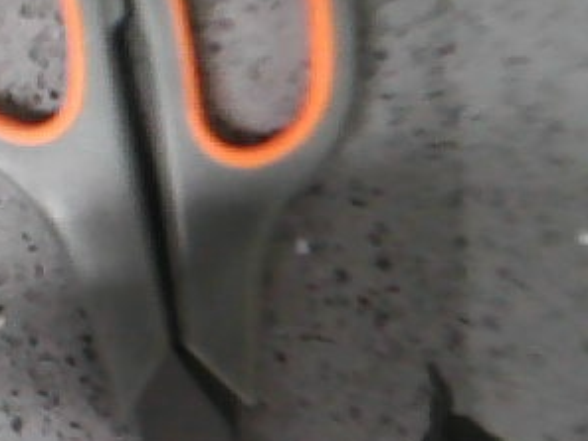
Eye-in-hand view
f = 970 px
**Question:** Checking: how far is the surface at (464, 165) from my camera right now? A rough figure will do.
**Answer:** 17cm

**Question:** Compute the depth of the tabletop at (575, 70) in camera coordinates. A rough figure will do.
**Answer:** 17cm

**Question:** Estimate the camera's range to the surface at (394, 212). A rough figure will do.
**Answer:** 17cm

